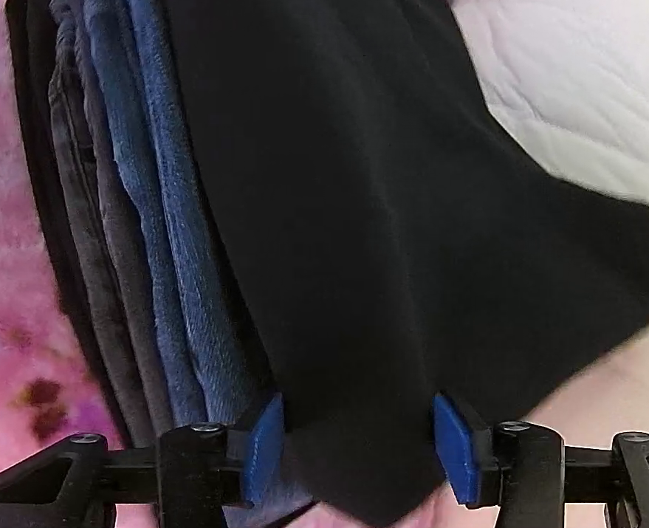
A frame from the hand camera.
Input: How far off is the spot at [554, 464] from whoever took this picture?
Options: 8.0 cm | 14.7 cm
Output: 8.0 cm
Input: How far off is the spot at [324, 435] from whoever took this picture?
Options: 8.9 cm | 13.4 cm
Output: 13.4 cm
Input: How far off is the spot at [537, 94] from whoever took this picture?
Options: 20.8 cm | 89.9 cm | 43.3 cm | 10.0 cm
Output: 43.3 cm
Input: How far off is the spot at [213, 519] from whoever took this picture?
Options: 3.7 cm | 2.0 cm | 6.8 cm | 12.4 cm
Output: 6.8 cm
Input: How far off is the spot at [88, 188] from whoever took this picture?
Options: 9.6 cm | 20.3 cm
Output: 20.3 cm
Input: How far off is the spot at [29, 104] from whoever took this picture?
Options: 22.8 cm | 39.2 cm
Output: 22.8 cm
